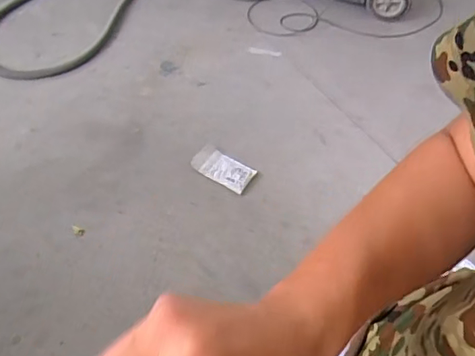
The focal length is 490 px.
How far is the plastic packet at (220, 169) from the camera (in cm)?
170.7
